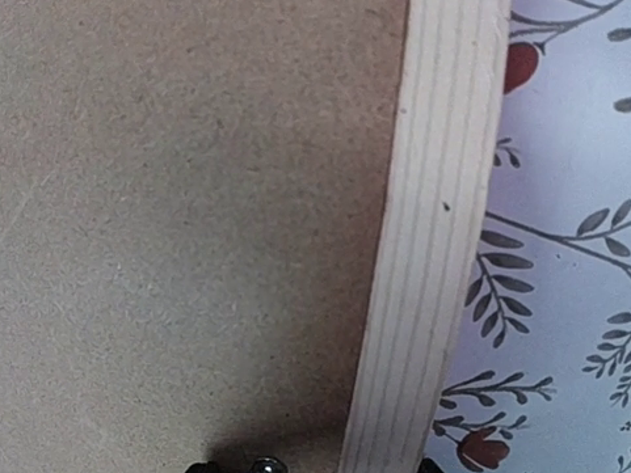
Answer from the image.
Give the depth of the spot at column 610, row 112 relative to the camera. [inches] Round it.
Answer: 3 in
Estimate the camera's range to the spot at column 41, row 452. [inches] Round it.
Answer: 5 in
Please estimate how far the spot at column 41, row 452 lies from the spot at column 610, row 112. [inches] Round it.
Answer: 7 in
